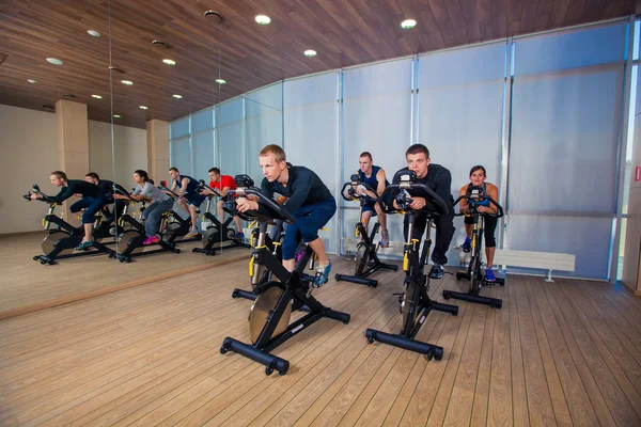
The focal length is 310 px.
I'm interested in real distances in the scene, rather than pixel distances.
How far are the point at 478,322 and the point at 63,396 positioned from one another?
325cm

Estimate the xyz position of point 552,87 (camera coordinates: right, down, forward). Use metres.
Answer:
(3.37, -1.83, 4.55)

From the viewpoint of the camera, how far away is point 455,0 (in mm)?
3707

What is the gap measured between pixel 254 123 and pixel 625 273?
6222 mm

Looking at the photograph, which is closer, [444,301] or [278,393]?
[278,393]

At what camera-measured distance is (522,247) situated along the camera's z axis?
192 inches

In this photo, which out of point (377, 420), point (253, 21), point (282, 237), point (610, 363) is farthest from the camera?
point (253, 21)

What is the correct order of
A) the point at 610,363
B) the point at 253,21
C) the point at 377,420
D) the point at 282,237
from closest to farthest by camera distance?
the point at 377,420, the point at 610,363, the point at 282,237, the point at 253,21

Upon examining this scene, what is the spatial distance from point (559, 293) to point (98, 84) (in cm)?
641

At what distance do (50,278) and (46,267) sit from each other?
23.3 inches

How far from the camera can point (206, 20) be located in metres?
4.00

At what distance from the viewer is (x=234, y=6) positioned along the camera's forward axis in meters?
3.75

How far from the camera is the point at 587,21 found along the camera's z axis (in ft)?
13.9

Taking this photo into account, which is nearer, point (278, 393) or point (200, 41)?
point (278, 393)

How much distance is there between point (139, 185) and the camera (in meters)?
4.44

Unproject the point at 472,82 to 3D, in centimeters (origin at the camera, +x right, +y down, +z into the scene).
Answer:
(244, -210, 503)

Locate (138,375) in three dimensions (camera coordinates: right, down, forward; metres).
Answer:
(-1.23, 1.10, 2.13)

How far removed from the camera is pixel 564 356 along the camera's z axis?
2.37m

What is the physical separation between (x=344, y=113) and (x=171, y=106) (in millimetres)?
3043

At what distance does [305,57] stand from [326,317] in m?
4.36

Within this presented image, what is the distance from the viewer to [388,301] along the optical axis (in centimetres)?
359

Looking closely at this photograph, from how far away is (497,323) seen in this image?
2.97 m

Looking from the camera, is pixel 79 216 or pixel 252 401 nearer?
pixel 252 401
